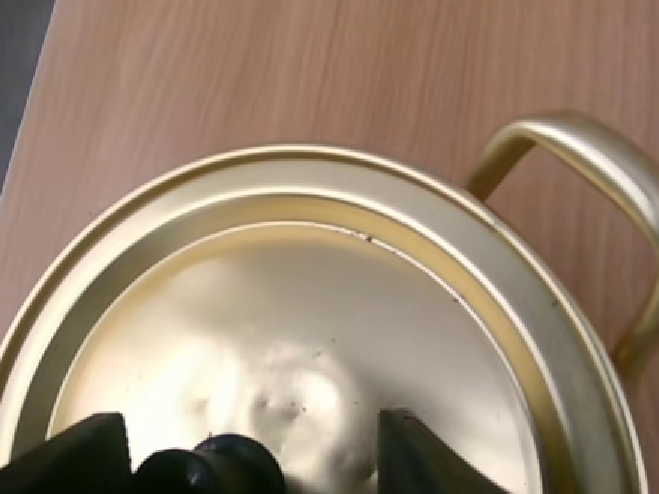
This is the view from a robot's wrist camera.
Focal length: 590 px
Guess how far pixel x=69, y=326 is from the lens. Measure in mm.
160 mm.
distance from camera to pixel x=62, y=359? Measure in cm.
16.0 cm.
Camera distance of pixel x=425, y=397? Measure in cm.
13.4 cm.
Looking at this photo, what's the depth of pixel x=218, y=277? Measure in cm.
15.3 cm.
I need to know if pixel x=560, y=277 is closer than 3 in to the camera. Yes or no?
No.
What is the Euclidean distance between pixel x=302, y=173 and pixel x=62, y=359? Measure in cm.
8.5 cm.
